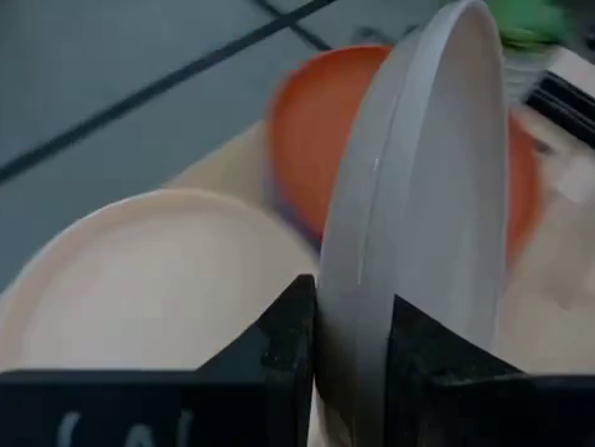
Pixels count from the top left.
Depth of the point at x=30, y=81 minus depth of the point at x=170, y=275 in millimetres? Relative to the point at x=170, y=275, the point at x=30, y=81 is further back by 1172 mm.
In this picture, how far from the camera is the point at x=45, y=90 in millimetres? The range from the camera to the point at x=45, y=90 is 1423 mm.
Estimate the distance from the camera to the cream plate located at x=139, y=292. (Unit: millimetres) The camera sees the cream plate located at x=139, y=292 at a depth of 254 mm.
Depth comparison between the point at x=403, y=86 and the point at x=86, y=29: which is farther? Between the point at x=86, y=29 and the point at x=403, y=86, the one that lies farther from the camera is the point at x=86, y=29.
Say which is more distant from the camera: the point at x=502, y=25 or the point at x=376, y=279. In this photo, of the point at x=502, y=25 and the point at x=376, y=279, the more distant one is the point at x=502, y=25.
